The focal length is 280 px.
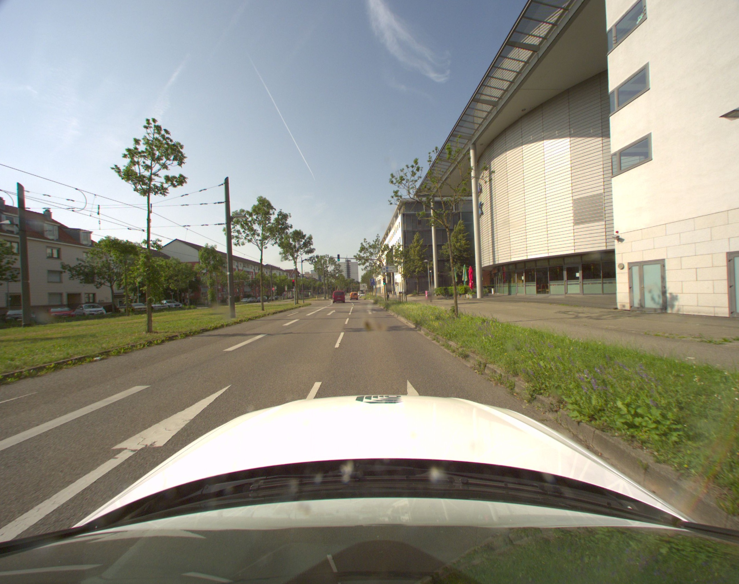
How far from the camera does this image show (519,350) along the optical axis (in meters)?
5.61

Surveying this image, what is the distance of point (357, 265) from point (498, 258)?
17.5 metres

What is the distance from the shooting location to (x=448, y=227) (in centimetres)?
1131

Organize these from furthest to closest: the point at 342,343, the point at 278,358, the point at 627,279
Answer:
the point at 627,279
the point at 342,343
the point at 278,358

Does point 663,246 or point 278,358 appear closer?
point 278,358

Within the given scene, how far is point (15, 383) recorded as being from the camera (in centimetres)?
517

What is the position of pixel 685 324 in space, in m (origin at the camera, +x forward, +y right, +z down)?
(8.49, 9.54, 1.02)

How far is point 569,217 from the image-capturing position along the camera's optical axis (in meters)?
21.5

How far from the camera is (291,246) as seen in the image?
123 feet

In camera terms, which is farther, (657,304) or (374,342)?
(657,304)

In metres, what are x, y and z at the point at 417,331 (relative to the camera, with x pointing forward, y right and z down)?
(10.79, 1.68, 1.58)

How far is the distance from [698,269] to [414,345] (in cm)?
1118

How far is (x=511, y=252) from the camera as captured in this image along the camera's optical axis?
1032 inches

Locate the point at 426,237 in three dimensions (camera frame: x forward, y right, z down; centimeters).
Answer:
(6267, 1175, -1189)

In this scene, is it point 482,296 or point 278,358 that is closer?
point 278,358

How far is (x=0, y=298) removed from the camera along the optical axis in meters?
30.8

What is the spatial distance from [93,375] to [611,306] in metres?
19.2

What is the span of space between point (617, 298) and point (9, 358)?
69.5 feet

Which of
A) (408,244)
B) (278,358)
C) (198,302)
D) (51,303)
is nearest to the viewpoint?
(278,358)

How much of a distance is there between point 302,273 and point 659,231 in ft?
114

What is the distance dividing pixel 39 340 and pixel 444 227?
1618 centimetres

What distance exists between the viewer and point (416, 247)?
58127mm

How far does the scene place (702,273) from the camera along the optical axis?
10005 mm
